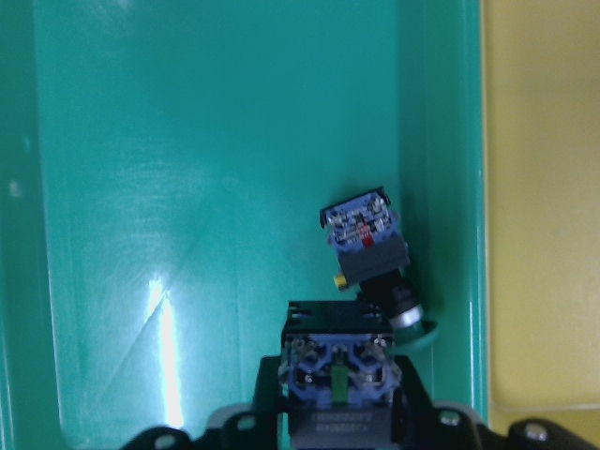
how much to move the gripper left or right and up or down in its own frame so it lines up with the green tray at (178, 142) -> 7.8 centimeters left / 9.3 centimeters up
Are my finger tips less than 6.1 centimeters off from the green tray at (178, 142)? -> no
